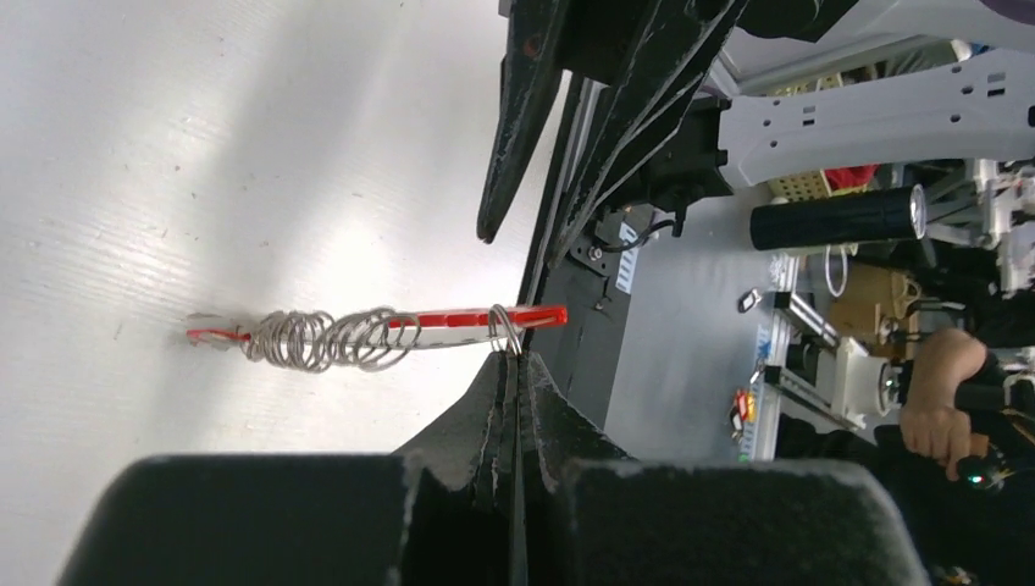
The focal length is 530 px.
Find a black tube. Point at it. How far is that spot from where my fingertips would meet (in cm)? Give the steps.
Where the fingertips would meet: pixel (519, 363), depth: about 14.9 cm
Black tube: pixel (872, 216), depth: about 68.2 cm
Forward = object depth - fingertip depth = 68.2 - 14.9 = 53.3 cm
Right of the fingertips: about 45.3 cm
Down from the fingertips: about -12.3 cm
Distance = sqrt(forward^2 + right^2 + down^2) = sqrt(53.3^2 + 45.3^2 + (-12.3)^2) = 71.0 cm
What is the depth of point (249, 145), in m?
0.326
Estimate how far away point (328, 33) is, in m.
0.361
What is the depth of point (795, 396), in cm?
88.1
